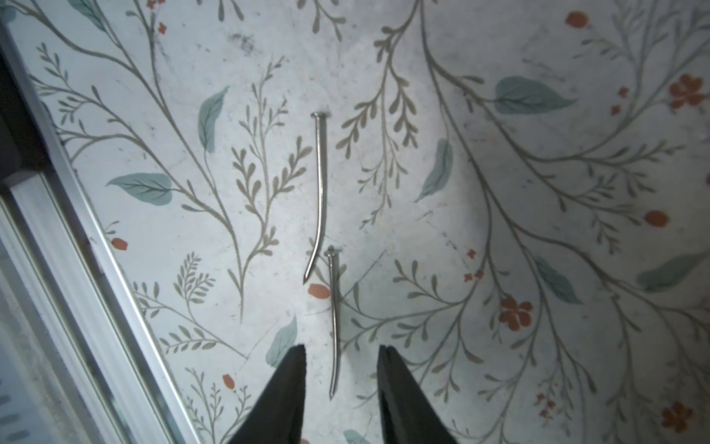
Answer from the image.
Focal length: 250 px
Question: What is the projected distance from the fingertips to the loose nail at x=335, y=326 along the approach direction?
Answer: 2.4 cm

